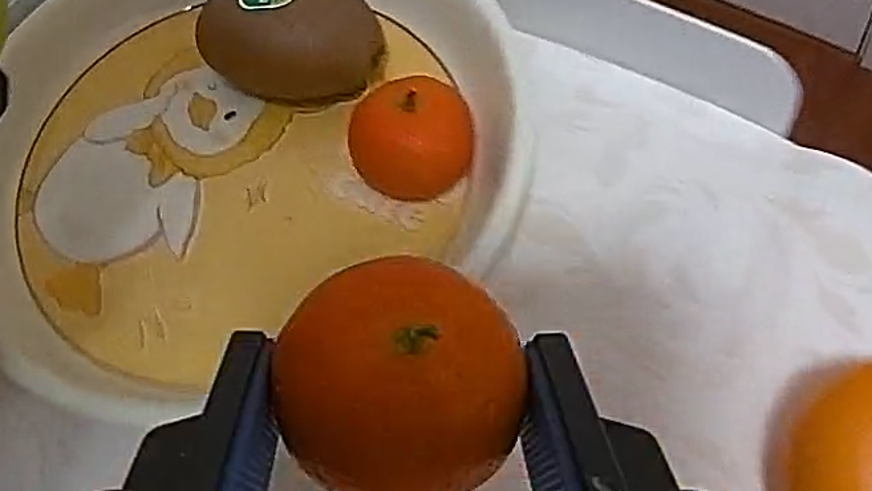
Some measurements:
Which side of the image has the brown kiwi in it, left or right?
left
A rangefinder aimed at the orange mandarin located at (401, 380) accidentally measured the small tangerine located at (412, 138) instead. Is the resulting reading for the orange mandarin located at (401, 380) too low or too high?
too high
If rows were numbered upward starting from the bottom edge, which of the small tangerine located at (412, 138) or the brown kiwi would be in a higher-numbered row?
the brown kiwi
If this scene were split into depth-ordered layers for compositing, would the layer for the small tangerine located at (412, 138) sit below the layer for the orange mandarin located at (401, 380)?
yes
Where should a robot be, right or left of the brown kiwi, to push it away from the side edge of the picture it's nearest?
left
